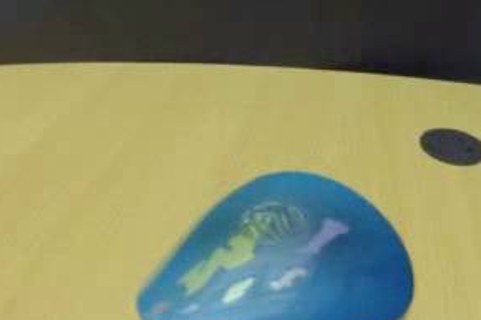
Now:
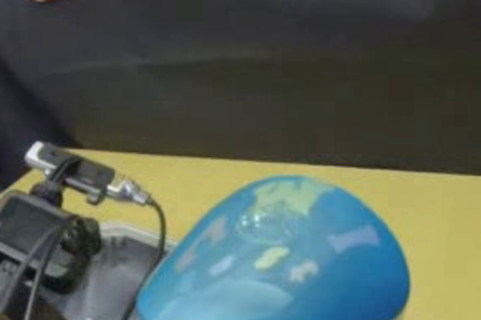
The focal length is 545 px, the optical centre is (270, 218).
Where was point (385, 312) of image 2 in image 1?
on the gripper
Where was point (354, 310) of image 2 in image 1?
on the gripper
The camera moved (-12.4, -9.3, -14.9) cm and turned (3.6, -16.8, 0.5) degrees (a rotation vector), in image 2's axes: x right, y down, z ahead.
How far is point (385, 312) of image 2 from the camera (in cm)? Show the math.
Same point in image 1: it moves with the camera, so can't triangulate
Depth by eye ≈ 8.0 cm
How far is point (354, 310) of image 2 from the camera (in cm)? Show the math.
Same point in image 1: it moves with the camera, so can't triangulate
Depth by eye ≈ 7.7 cm
